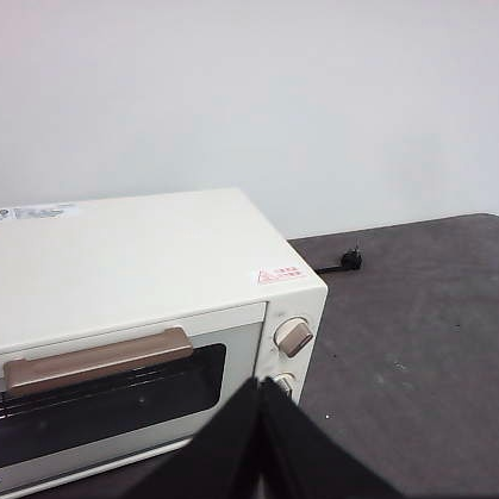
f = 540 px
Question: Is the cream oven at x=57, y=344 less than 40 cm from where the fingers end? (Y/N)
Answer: Y

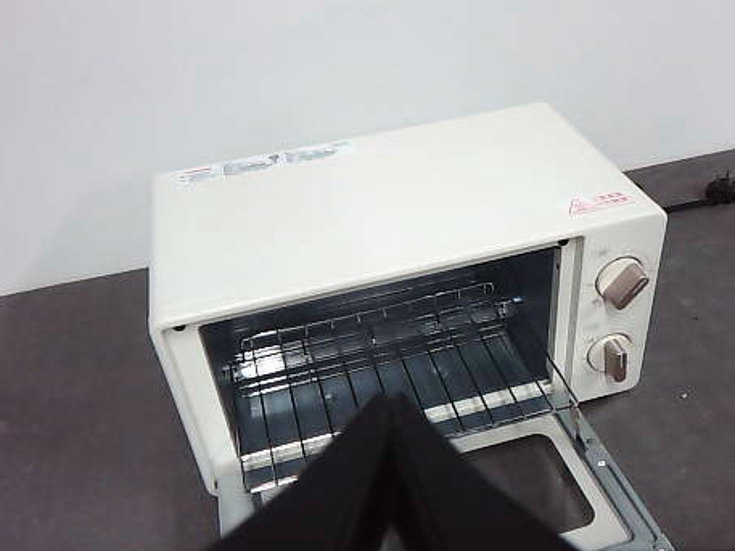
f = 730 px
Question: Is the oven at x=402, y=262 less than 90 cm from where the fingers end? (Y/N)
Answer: Y

